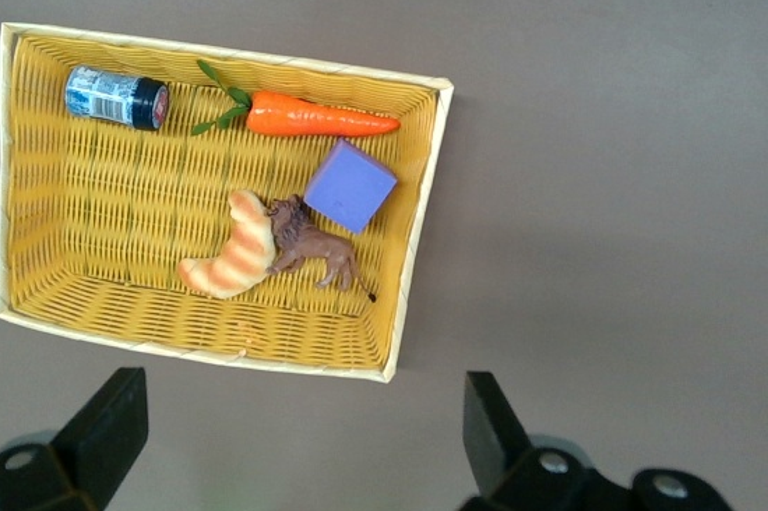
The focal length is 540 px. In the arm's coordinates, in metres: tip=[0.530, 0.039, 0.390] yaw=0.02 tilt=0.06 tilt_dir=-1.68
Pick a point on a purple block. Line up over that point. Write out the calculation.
Purple block: pixel (351, 183)
Spot straight below the gripper: (334, 188)
Error right in the picture ~ 0.016 m
Error up in the picture ~ 0.004 m
Picture right, in the arm's axes = (cos(yaw), sin(yaw)) = (cos(0.02), sin(0.02)) = (1.000, 0.020)
Picture up, in the arm's axes = (-sin(yaw), cos(yaw)) = (-0.020, 1.000)
Move = error right * picture right + error up * picture up = 0.016 * (1.000, 0.020) + 0.004 * (-0.020, 1.000) = (0.016, 0.004) m
Target = tip + move = (0.530, 0.039) + (0.016, 0.004) = (0.546, 0.043) m
Length of the move = sqrt(0.016**2 + 0.004**2) = 0.016 m
Lined up before moving (within 0.02 m)? 0.016 < 0.02, so yes
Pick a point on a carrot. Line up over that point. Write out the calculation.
Carrot: pixel (274, 113)
Spot straight below the gripper: (334, 188)
Error right in the picture ~ -0.055 m
Error up in the picture ~ 0.066 m
Picture right, in the arm's axes = (cos(yaw), sin(yaw)) = (cos(0.02), sin(0.02)) = (1.000, 0.020)
Picture up, in the arm's axes = (-sin(yaw), cos(yaw)) = (-0.020, 1.000)
Move = error right * picture right + error up * picture up = -0.055 * (1.000, 0.020) + 0.066 * (-0.020, 1.000) = (-0.056, 0.065) m
Target = tip + move = (0.530, 0.039) + (-0.056, 0.065) = (0.474, 0.104) m
Length of the move = sqrt((-0.056)**2 + 0.065**2) = 0.086 m
Lined up before moving (within 0.02 m)? 0.086 >= 0.02, so no
